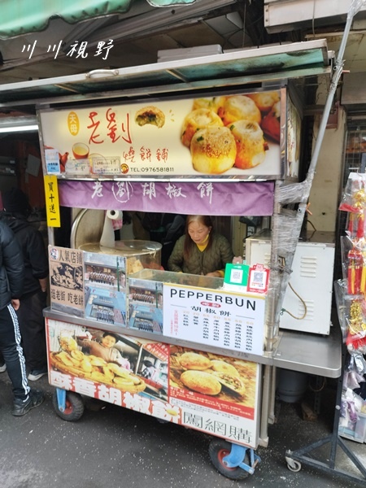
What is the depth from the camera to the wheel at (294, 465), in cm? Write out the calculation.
Edges: (285, 460), (301, 467)
Physical size across the view ≈ 10.1 cm
Apparent size = √((301 − 285)² + (467 − 460)²) = 17 px
Focal length ≈ 340 px
Distance from the camera = focal length × physical size / apparent size = 340 × 10.1 / 17 = 202.0 cm
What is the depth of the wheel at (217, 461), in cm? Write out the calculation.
Edges: (213, 439), (238, 481)
Physical size across the view ≈ 27.6 cm
Apparent size = √((238 − 213)² + (481 − 439)²) = 49 px
Distance from the camera = focal length × physical size / apparent size = 340 × 27.6 / 49 = 191.5 cm
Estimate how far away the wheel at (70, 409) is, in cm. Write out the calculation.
Edges: (53, 406), (84, 406)
Physical size across the view ≈ 21.8 cm
Apparent size = 84 − 53 = 31 px
Distance from the camera = focal length × physical size / apparent size = 340 × 21.8 / 31 = 239.1 cm
